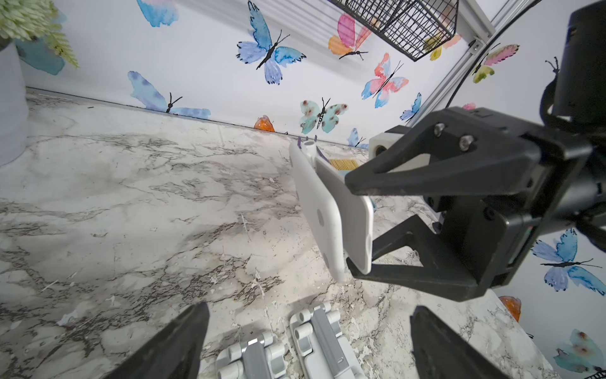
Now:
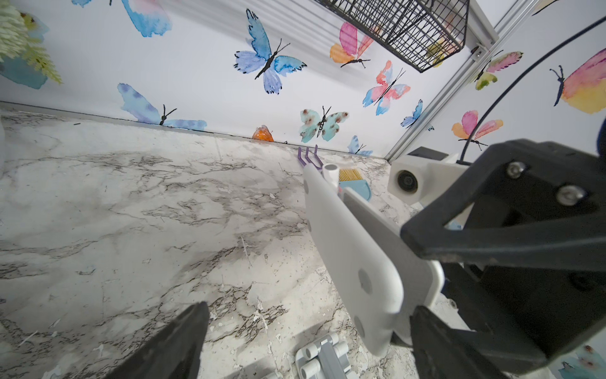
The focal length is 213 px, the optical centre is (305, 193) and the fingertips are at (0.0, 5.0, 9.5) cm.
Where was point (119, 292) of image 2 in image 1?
[128, 254]
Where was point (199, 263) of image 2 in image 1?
[202, 234]
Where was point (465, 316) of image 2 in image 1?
[422, 260]
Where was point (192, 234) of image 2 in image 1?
[195, 209]
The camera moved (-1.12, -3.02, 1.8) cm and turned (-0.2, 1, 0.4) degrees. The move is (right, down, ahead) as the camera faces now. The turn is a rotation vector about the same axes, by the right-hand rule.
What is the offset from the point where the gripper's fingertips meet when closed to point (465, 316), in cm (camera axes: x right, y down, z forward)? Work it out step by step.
Match in image 1: (422, 260)
Lens distortion: small
Without the rotation = (422, 260) rotated by (0.2, -1, -0.4) degrees = (418, 258)
Disparity in y = 258 - 316 = -58 px
Pixels from centre = 258 - 193 = 65 px
Depth = (focal length * move down - pixels from centre * move ahead) / disparity = (213 * (-3.02) - 65 * 1.8) / (-58) = (-643.26 - 117) / (-58) = -760.26 / (-58) = 13.1 cm
Right of the camera ≈ 9.9 cm
Down from the camera ≈ 7.1 cm
Offset = (right, down, depth) - fingertips = (9.9, 7.1, 13.1) - (0.0, 5.0, 9.5) = (9.9, 2.1, 3.6) cm
Would the fingertips close on that exact spot? no
